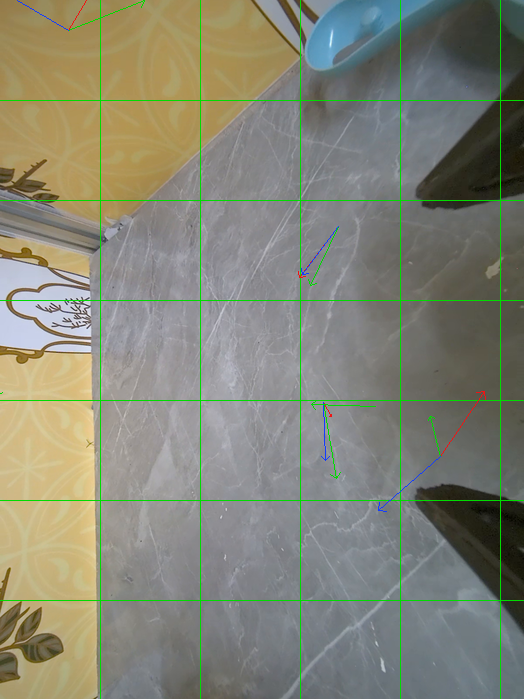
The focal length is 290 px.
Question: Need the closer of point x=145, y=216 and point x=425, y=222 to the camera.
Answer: point x=425, y=222

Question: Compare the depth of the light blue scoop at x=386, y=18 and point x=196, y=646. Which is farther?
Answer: point x=196, y=646

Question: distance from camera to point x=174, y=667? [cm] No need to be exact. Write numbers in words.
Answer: twenty-six centimetres

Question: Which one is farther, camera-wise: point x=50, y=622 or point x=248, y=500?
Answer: point x=50, y=622

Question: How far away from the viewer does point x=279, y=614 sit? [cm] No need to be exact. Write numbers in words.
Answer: nineteen centimetres

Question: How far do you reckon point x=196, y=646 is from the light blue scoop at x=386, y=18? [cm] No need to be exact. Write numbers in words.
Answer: forty-four centimetres

